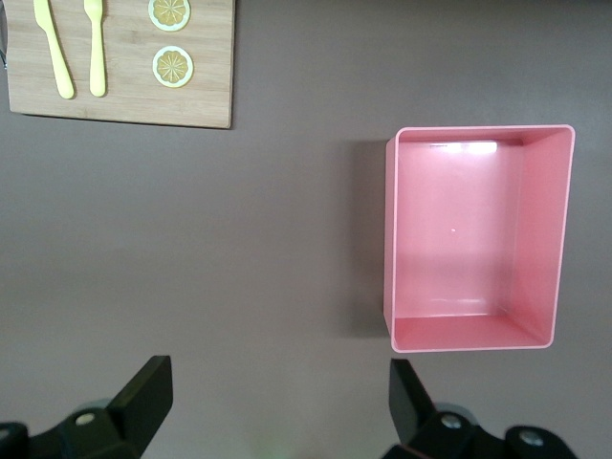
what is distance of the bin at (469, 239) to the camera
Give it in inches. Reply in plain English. The camera is separated from the bin at (469, 239) by 24.2 in.
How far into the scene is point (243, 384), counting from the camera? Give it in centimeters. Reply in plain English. From the viewpoint of this photo, point (243, 384) is 65.4 cm away.
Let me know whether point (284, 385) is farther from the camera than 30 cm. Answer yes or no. yes
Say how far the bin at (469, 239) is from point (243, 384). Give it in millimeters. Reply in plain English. The distance of the bin at (469, 239) from point (243, 384) is about 464 mm.
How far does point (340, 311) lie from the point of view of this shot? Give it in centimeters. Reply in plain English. Point (340, 311) is at a depth of 63.3 cm.
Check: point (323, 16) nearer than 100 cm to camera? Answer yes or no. yes
